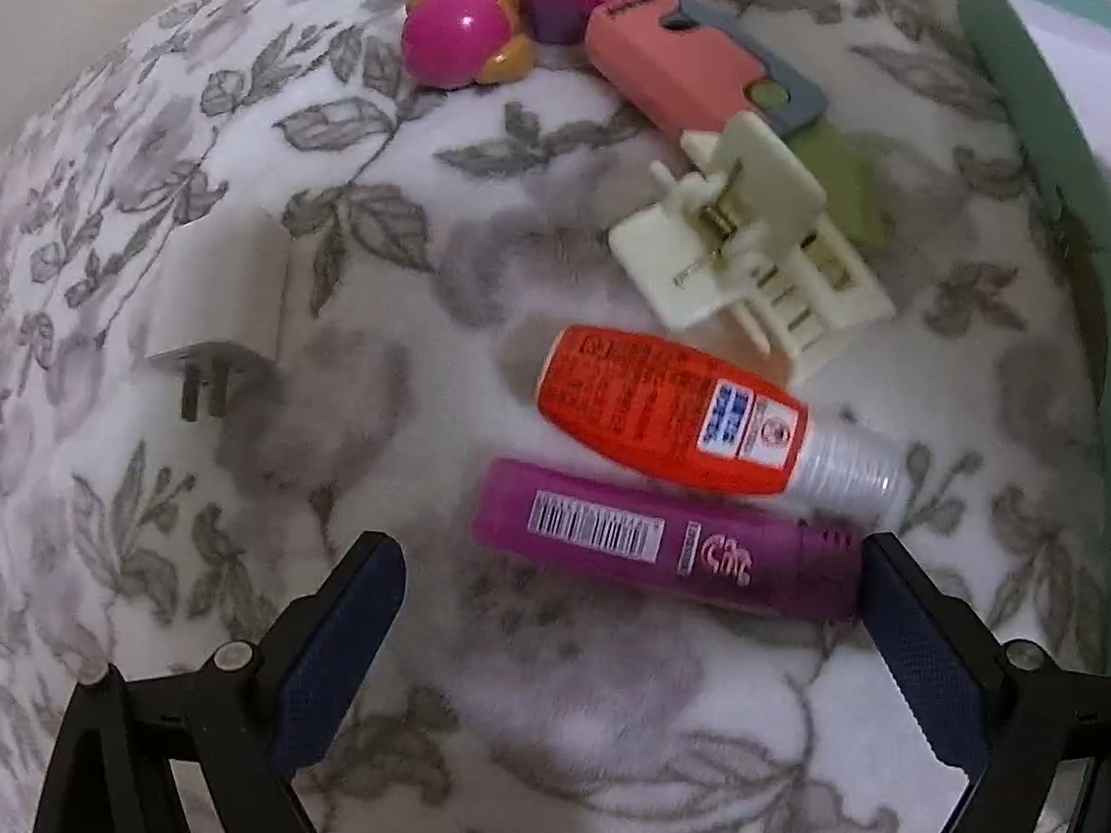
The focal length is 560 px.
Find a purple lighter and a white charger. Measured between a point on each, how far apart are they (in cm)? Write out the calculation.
Purple lighter: pixel (730, 555), depth ≈ 10.7 cm
White charger: pixel (222, 275), depth ≈ 12.2 cm
Offset across the image ≈ 14.4 cm
Depth offset = 12.2 − 10.7 = 1.5 cm
Straight-line distance = √(offset across the image² + depth offset²) = √(14.4² + 1.5²) = 14.5 cm
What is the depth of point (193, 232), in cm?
12.6
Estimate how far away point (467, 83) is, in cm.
15.6
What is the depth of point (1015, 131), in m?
0.14
